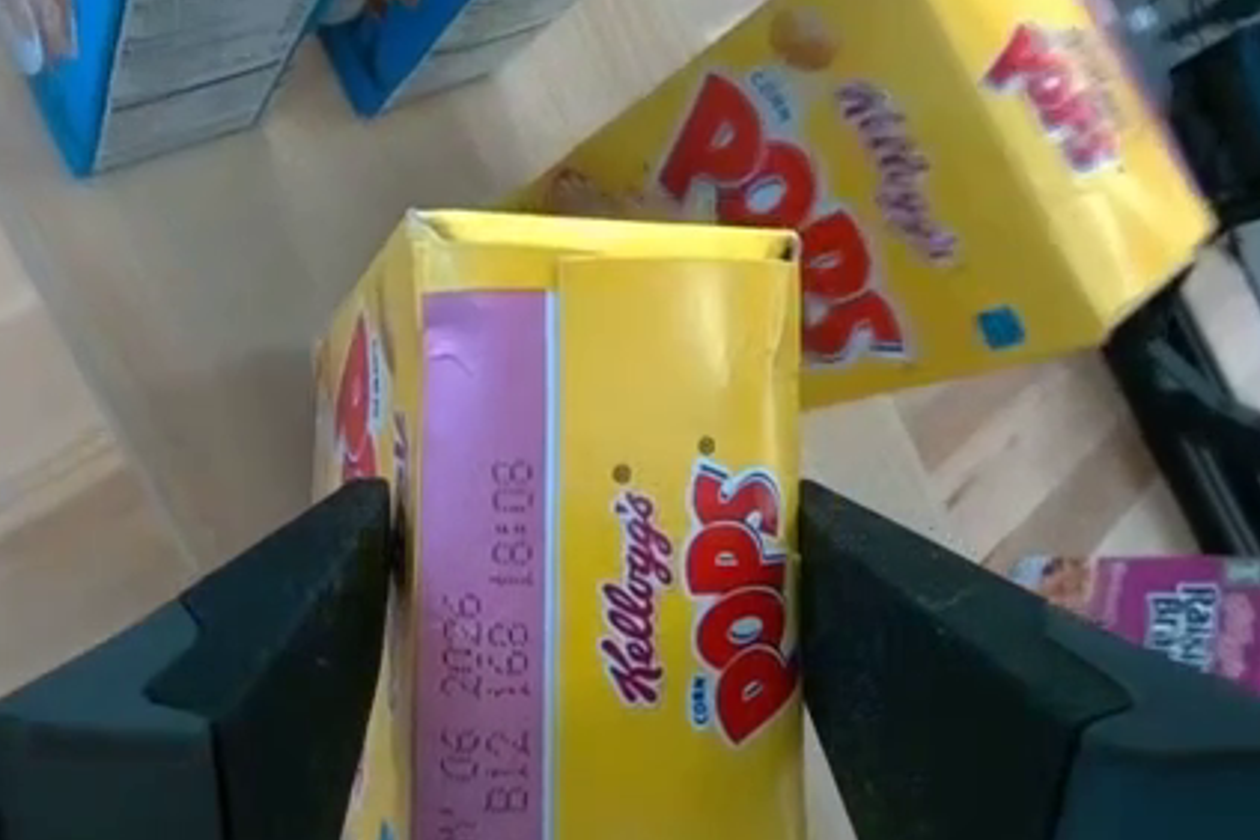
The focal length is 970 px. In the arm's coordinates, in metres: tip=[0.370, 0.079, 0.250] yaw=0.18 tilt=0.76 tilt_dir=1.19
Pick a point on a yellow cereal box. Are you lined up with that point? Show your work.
Yellow cereal box: at (555, 361)
Where the gripper would land if lowered straight down: (596, 528)
Gap right in the picture ≈ -0.015 m
Gap up in the picture ≈ 0.014 m
Picture right, in the arm's axes = (cos(yaw), sin(yaw)) = (cos(0.18), sin(0.18)) = (0.984, 0.179)
Picture up, in the arm's axes = (-sin(yaw), cos(yaw)) = (-0.179, 0.984)
Move = gap right × picture right + gap up × picture up = -0.015 × (0.984, 0.179) + 0.014 × (-0.179, 0.984) = (-0.017, 0.011) m
New position = tip + move = (0.370, 0.079) + (-0.017, 0.011) = (0.353, 0.090) m
Distance to move = √((-0.017)² + 0.011²) = 0.02025 m
Lined up (within 0.02 m)? 0.02025 ≥ 0.02, so no
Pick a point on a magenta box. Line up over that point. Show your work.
Magenta box: at (1225, 615)
Where the gripper would land if lowered straight down: (596, 528)
Gap right in the picture ≈ 0.419 m
Gap up in the picture ≈ -0.007 m
Picture right, in the arm's axes = (cos(yaw), sin(yaw)) = (cos(0.18), sin(0.18)) = (0.984, 0.179)
Picture up, in the arm's axes = (-sin(yaw), cos(yaw)) = (-0.179, 0.984)
Move = gap right × picture right + gap up × picture up = 0.419 × (0.984, 0.179) + (-0.007) × (-0.179, 0.984) = (0.414, 0.068) m
New position = tip + move = (0.370, 0.079) + (0.414, 0.068) = (0.784, 0.147) m
Distance to move = √(0.414² + 0.068²) = 0.420 m
Lined up before the move (within 0.02 m)? 0.420 ≥ 0.02, so no
